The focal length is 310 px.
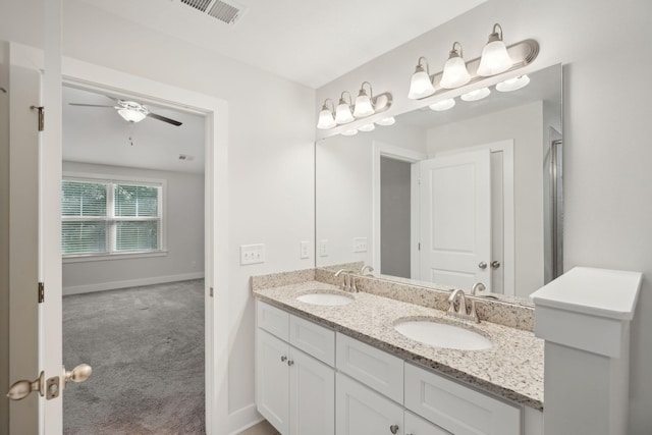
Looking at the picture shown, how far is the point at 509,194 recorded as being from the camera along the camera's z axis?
1405mm

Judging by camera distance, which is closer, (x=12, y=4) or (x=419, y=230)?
(x=12, y=4)

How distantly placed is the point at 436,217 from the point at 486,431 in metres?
1.02

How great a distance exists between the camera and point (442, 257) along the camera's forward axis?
1681mm

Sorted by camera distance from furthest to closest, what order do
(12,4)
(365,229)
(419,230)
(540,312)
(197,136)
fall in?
(197,136) > (365,229) > (419,230) > (12,4) > (540,312)

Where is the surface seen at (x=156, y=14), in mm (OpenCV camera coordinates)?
(-850, -1016, 1531)

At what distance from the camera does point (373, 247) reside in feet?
6.82

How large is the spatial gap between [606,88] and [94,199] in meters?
6.98

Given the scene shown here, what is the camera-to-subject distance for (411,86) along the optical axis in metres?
1.63

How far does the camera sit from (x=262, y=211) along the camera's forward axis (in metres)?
2.08

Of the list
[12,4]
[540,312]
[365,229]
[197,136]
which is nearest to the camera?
[540,312]

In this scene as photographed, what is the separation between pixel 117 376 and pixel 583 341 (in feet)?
10.5

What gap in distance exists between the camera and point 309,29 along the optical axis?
1.66 meters

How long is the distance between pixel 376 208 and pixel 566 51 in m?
1.21

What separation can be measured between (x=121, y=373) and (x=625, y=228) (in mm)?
3472

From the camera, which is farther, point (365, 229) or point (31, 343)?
point (365, 229)

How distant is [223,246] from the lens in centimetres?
189

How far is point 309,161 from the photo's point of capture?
91.9 inches

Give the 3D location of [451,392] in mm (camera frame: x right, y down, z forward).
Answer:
(408, 568, 989)

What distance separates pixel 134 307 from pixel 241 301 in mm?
3709

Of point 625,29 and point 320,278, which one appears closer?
point 625,29

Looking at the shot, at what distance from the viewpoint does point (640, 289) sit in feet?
3.34

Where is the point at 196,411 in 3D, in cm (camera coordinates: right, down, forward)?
(-90, 134, 212)
